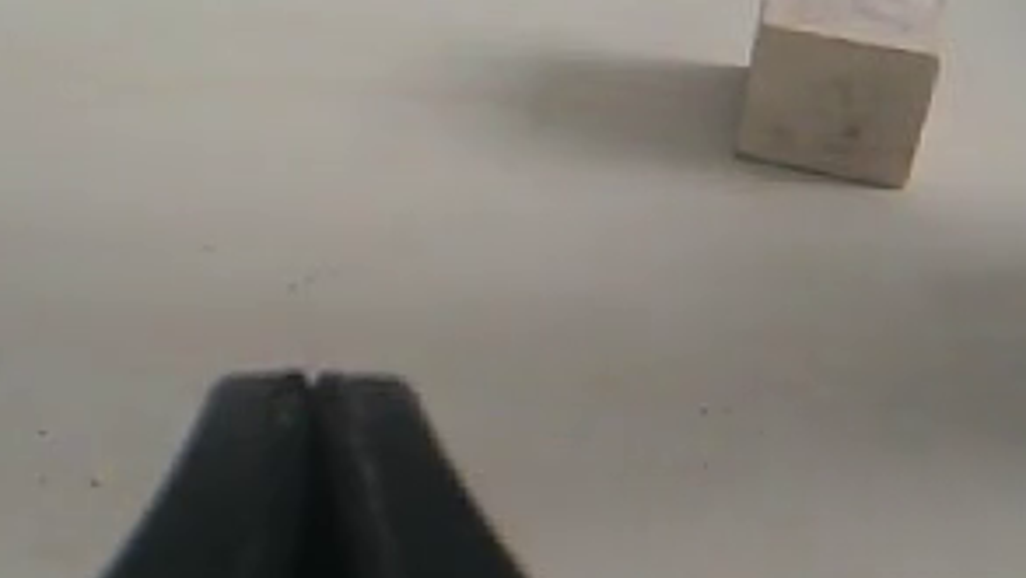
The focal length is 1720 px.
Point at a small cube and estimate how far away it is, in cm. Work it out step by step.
Position in the image: (842, 85)
Edge pixels: (753, 47), (936, 81)
Size in pixels = sqrt((936 - 753)**2 + (81 - 47)**2) = 186 px
Real size ~ 4.0 cm
Distance from the camera = focal length * real size / size in pixels = 1720 * 4.0 / 186 = 37.0 cm
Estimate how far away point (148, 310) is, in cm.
37.2
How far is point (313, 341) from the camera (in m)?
0.365
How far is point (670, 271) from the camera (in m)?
0.385
